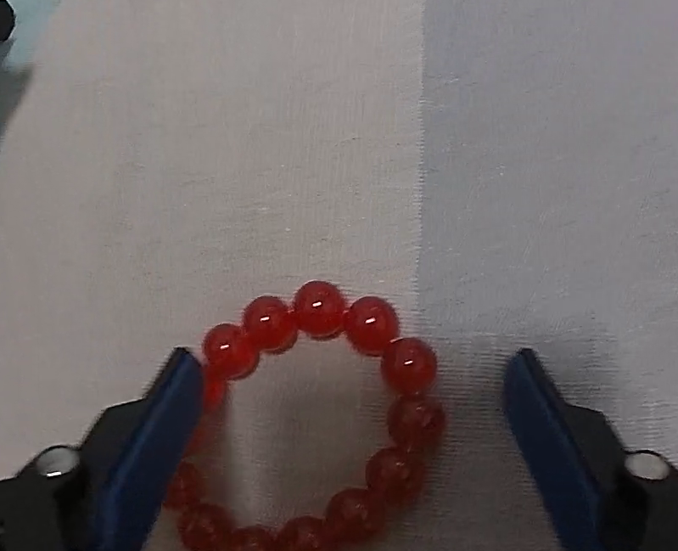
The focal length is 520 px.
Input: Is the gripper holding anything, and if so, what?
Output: No, its jaws are open around a ring of red beads, with nothing gripped between them.
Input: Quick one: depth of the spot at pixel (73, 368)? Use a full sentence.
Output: The spot at pixel (73, 368) lies at roughly 0.136 metres from the camera.
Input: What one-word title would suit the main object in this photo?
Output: Bracelet
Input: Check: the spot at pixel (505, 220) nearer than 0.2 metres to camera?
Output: yes
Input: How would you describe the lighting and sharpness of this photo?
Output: Dim and slightly soft
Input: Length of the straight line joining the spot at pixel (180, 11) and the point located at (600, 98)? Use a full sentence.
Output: distance from the spot at pixel (180, 11) to the point located at (600, 98) is roughly 0.145 metres
